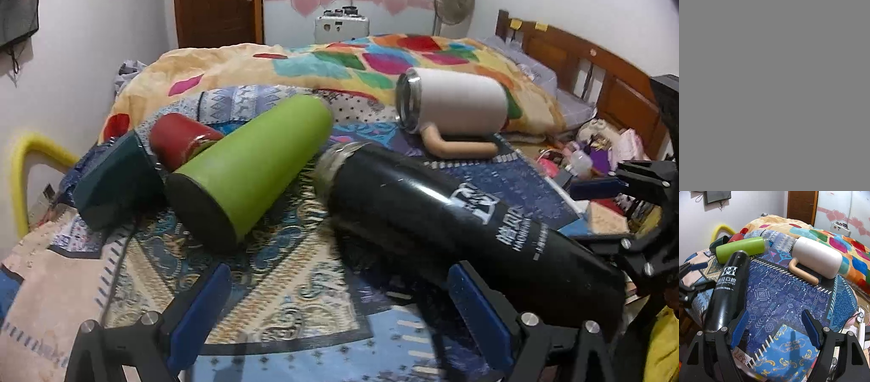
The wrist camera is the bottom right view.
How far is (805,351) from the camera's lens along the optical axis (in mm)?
117

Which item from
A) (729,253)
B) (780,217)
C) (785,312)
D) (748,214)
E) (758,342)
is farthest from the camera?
(748,214)

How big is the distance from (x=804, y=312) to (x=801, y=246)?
6.97 inches

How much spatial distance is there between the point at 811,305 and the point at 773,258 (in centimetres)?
19.1

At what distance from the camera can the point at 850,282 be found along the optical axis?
1.357ft

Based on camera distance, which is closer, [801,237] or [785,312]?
[785,312]

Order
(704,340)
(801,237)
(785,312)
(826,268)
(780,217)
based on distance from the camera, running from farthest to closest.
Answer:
(780,217)
(801,237)
(826,268)
(785,312)
(704,340)

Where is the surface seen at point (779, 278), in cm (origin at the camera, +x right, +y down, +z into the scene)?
(1.3, -2.0, 22.8)

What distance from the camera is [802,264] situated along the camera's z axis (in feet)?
0.808

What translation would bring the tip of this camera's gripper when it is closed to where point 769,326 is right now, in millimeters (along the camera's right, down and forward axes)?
(-11, 30, 21)

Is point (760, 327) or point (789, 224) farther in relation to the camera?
point (789, 224)

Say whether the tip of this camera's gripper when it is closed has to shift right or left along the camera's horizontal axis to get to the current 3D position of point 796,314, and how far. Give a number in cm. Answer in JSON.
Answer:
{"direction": "right", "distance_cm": 4.2}

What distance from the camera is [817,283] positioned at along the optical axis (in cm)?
20.5

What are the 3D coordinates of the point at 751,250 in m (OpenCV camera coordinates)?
(-0.073, -0.116, 0.271)

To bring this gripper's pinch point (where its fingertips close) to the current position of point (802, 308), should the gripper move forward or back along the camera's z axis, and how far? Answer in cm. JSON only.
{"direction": "forward", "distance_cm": 4.5}

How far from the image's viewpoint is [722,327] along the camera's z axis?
0.071 m

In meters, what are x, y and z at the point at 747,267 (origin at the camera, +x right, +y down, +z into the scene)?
(-0.060, -0.043, 0.189)

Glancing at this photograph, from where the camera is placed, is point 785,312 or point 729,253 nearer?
point 785,312

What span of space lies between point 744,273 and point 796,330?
0.143 metres

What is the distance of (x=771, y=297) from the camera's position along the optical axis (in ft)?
0.623

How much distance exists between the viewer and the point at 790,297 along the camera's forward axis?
191 millimetres

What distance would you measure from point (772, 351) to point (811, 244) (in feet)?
0.813

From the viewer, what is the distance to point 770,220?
0.677 m

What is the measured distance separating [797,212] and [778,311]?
2853 millimetres

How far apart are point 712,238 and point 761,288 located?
134.6cm

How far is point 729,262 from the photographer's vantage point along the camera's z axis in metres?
0.168

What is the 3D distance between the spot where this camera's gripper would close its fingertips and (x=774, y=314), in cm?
3.8
